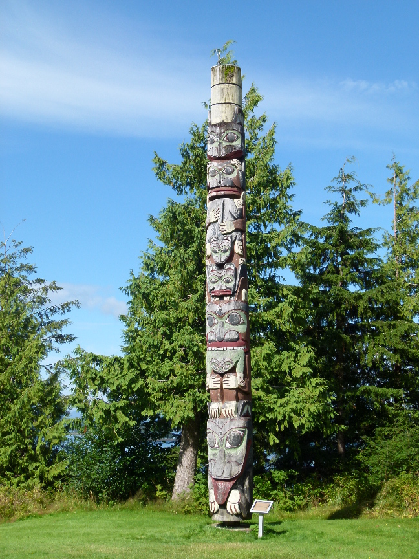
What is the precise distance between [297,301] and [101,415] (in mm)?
5762

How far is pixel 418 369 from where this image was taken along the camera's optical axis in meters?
16.5

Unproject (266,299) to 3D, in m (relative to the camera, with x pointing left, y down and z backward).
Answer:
(-1.50, 0.52, -14.72)

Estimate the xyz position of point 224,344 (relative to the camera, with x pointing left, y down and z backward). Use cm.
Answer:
(-26, 118, -1011)

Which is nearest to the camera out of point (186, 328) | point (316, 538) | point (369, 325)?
point (316, 538)

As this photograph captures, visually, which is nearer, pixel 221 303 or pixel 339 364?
pixel 221 303

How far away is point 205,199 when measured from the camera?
1600 cm

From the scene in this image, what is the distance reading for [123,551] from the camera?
855cm

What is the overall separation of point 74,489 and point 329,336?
27.8ft

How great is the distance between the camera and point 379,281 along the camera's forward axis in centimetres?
1775

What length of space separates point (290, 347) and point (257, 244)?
2.97 metres

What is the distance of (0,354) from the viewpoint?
1689 centimetres

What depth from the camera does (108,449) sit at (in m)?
15.5

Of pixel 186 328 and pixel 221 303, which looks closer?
pixel 221 303

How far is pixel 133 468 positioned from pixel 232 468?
7.22m

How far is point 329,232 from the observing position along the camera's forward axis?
1775 centimetres

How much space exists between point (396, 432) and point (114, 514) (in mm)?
7441

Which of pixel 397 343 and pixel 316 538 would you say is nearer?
pixel 316 538

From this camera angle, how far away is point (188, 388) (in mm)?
14414

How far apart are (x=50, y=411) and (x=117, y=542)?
7.07 metres

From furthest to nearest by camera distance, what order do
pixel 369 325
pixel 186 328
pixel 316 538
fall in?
pixel 369 325 → pixel 186 328 → pixel 316 538

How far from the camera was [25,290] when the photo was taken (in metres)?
18.8

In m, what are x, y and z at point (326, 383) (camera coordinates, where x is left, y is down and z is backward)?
(-3.35, 2.97, -15.91)
